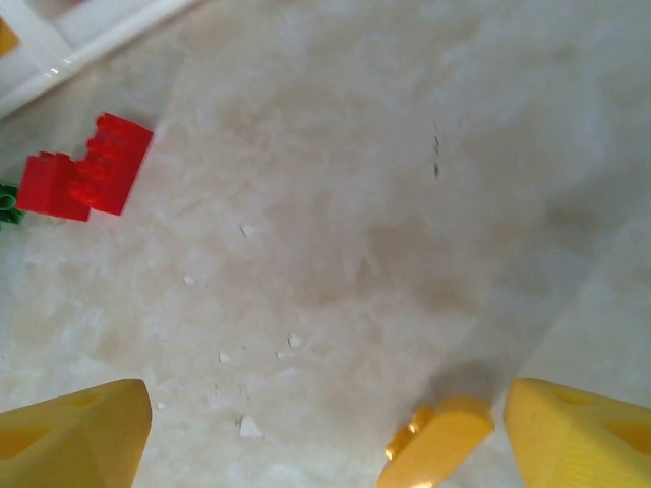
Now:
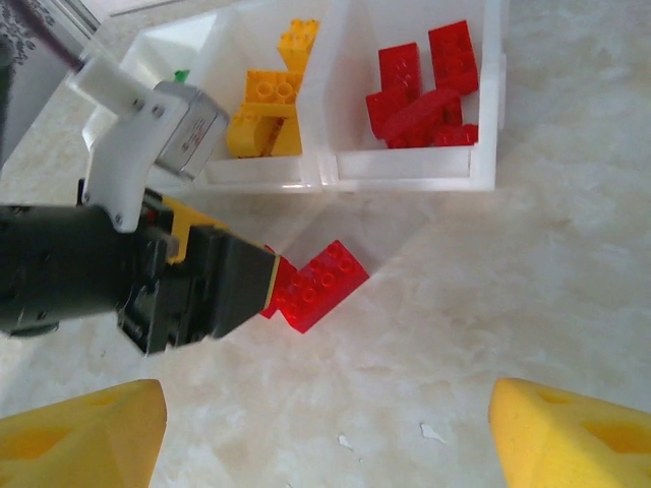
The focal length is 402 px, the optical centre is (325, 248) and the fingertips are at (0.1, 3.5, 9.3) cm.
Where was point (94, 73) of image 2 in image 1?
out of view
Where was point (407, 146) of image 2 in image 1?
out of view
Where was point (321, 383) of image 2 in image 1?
[152, 245]
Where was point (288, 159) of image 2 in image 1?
[11, 56]
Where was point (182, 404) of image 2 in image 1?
[47, 337]
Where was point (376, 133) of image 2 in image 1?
out of view
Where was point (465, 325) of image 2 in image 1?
[246, 127]
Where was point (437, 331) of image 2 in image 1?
[225, 145]
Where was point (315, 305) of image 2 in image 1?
[107, 178]
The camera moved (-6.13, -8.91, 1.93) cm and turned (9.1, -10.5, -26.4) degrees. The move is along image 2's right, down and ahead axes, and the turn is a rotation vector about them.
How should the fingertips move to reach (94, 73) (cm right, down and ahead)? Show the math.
In image 1: out of view, so can't triangulate
Depth ~ 17.8 cm
Right of the camera ~ -10.4 cm
Down from the camera ~ -7.9 cm
From the fingertips = (right, down, depth) - fingertips = (-10.4, -7.9, 17.8) - (0.1, 3.5, 9.3) = (-10.5, -11.4, 8.5) cm
Would closing now pinch that exact spot? no
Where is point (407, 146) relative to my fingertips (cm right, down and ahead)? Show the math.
In image 1: out of view, so can't triangulate
Depth ~ 29.7 cm
Right of the camera = (x - centre x) * depth / focal length = (407 - 325) * 29.7 / 402 = 6.1 cm
Down from the camera = (y - centre y) * depth / focal length = (146 - 248) * 29.7 / 402 = -7.5 cm
From the fingertips = (right, down, depth) - fingertips = (6.1, -7.5, 29.7) - (0.1, 3.5, 9.3) = (6.0, -11.0, 20.4) cm
Would closing now pinch that exact spot? no
